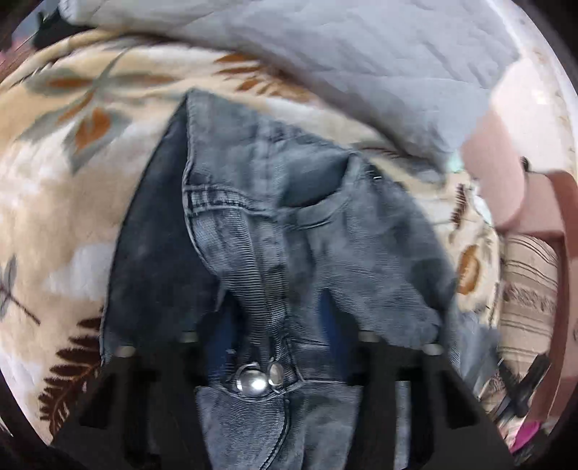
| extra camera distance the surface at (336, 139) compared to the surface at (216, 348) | 124 millimeters |
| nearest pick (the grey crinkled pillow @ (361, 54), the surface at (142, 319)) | the surface at (142, 319) |
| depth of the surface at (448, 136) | 190 millimeters |
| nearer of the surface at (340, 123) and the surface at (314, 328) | the surface at (314, 328) |
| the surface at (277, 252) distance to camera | 120 millimeters |
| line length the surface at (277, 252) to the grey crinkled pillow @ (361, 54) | 201 millimeters |
